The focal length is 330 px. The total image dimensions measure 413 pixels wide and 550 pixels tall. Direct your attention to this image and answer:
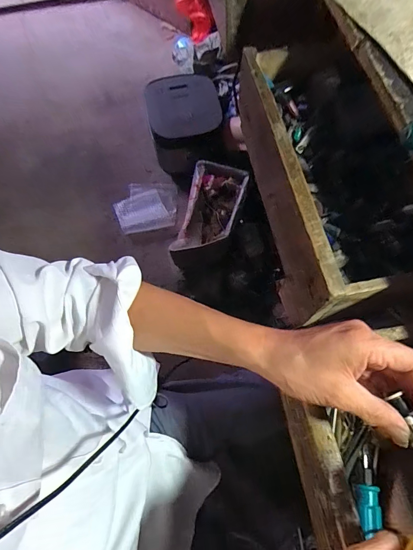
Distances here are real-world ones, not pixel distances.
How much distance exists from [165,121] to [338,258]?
1.13 m

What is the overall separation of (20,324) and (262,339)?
223 mm

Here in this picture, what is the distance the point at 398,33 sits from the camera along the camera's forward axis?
0.38m

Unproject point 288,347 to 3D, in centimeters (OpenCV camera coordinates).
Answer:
(7.0, 6.2, 28.3)

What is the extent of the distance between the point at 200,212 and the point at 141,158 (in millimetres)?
434

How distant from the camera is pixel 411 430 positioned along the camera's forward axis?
264mm

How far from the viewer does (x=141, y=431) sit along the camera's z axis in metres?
0.44

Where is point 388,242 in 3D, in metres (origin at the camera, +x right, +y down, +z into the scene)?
(0.228, -0.040, 0.416)

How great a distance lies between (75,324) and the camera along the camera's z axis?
350mm

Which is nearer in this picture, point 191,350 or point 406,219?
point 191,350

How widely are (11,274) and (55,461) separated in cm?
19.3

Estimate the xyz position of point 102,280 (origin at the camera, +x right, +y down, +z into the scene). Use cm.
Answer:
(-10.7, 0.6, 34.3)

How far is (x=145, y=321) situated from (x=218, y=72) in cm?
128.9

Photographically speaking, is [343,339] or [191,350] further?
[191,350]

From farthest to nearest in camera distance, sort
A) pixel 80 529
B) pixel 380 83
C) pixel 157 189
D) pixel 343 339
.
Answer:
pixel 157 189
pixel 380 83
pixel 80 529
pixel 343 339

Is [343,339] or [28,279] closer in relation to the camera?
[343,339]

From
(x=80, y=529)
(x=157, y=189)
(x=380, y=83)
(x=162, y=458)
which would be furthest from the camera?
(x=157, y=189)

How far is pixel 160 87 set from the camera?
3.838 feet

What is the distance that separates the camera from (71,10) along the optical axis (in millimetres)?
1210

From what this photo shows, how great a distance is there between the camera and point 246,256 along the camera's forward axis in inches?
41.04

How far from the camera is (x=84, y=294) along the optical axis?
348 mm

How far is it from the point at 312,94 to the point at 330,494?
1.628 feet

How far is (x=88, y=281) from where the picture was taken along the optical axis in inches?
13.76
